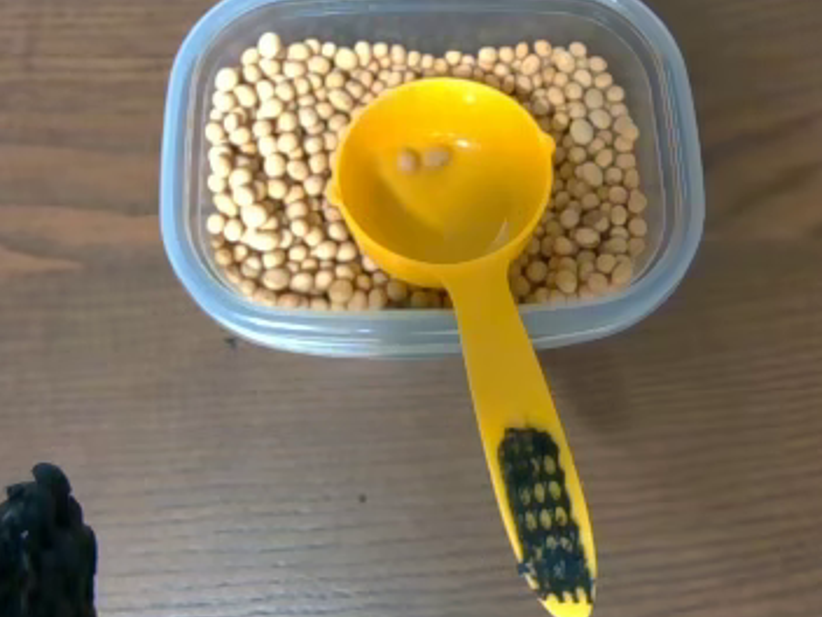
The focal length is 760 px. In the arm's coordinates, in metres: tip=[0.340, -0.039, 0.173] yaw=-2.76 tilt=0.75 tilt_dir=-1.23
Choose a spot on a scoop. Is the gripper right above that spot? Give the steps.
Scoop: at (500, 356)
Where the gripper would land: (416, 504)
Error right in the picture ≈ 0.021 m
Error up in the picture ≈ 0.039 m
Picture right, in the arm's axes = (cos(yaw), sin(yaw)) = (cos(-2.76), sin(-2.76)) = (-0.928, -0.372)
Picture up, in the arm's axes = (-sin(yaw), cos(yaw)) = (0.372, -0.928)
Move = error right * picture right + error up * picture up = 0.021 * (-0.928, -0.372) + 0.039 * (0.372, -0.928) = (-0.005, -0.044) m
Target = tip + move = (0.340, -0.039) + (-0.005, -0.044) = (0.335, -0.083) m
Length of the move = sqrt((-0.005)^2 + (-0.044)^2) = 0.044 m
Lined up (within 0.02 m)? 0.044 >= 0.02, so no
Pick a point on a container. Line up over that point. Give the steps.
Container: at (194, 87)
Where the gripper would land: (416, 504)
Error right in the picture ≈ -0.072 m
Error up in the picture ≈ 0.122 m
Picture right, in the arm's axes = (cos(yaw), sin(yaw)) = (cos(-2.76), sin(-2.76)) = (-0.928, -0.372)
Picture up, in the arm's axes = (-sin(yaw), cos(yaw)) = (0.372, -0.928)
Move = error right * picture right + error up * picture up = -0.072 * (-0.928, -0.372) + 0.122 * (0.372, -0.928) = (0.112, -0.086) m
Target = tip + move = (0.340, -0.039) + (0.112, -0.086) = (0.452, -0.125) m
Length of the move = sqrt(0.112^2 + (-0.086)^2) = 0.141 m
Lined up before moving (within 0.02 m)? 0.141 >= 0.02, so no
